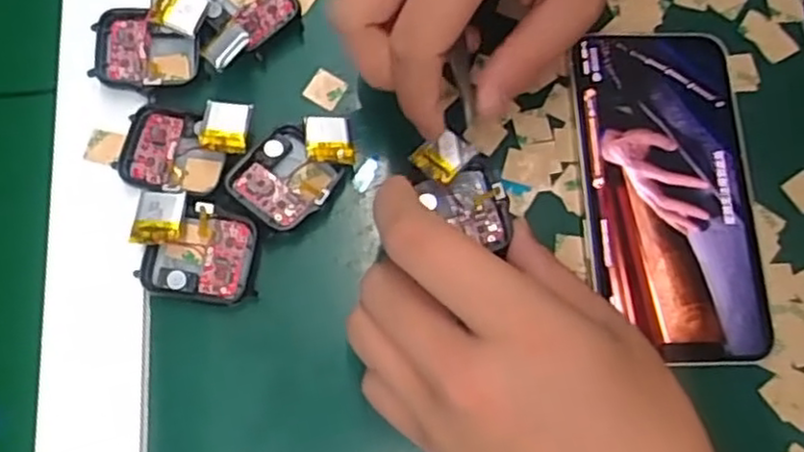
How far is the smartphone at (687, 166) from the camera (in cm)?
30.3
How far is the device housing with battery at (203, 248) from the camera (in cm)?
28.2
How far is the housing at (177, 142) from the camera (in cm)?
29.3
